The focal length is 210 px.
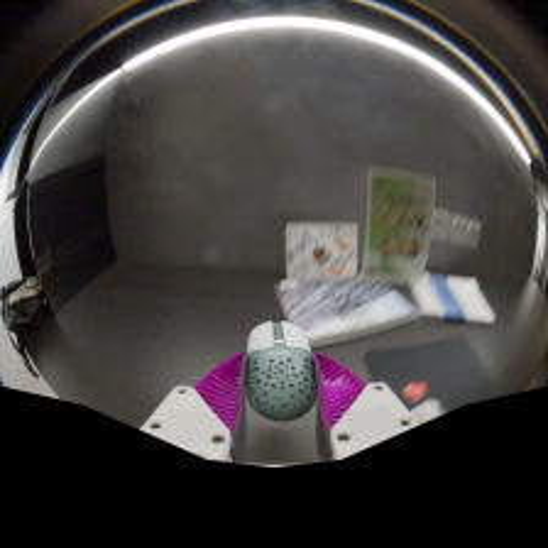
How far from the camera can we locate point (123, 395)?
0.235 metres

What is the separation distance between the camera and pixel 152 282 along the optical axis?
0.581 meters

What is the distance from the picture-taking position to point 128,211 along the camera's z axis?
630mm

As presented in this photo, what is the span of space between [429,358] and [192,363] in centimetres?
44.2

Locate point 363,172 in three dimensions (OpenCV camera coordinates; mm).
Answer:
(250, -284, 517)

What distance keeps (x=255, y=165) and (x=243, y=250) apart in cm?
26.1

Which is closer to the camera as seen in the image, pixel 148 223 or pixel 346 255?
pixel 346 255

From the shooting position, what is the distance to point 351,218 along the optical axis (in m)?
0.582

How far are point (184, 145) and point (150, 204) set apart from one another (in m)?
0.232

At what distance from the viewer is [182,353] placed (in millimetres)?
345

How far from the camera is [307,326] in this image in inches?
15.94

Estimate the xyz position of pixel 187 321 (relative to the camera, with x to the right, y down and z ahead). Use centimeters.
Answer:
(-18.8, 10.4, 42.8)

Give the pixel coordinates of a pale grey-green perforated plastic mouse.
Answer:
[277, 375]

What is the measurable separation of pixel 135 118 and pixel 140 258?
1.798ft

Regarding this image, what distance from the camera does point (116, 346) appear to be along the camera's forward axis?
0.331 m

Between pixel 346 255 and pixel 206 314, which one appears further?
pixel 346 255

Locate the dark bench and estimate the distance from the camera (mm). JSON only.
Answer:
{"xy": [172, 307], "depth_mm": 474}

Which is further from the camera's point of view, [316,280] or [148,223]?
[148,223]

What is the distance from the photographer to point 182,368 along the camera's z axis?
0.314m
